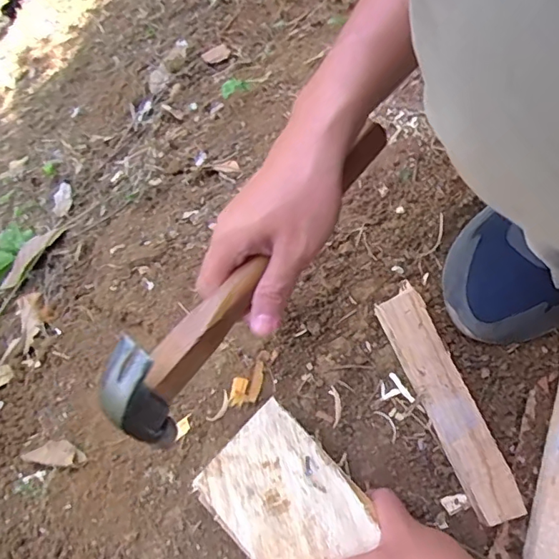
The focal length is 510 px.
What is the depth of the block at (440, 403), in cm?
42.7
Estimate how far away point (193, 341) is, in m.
0.33
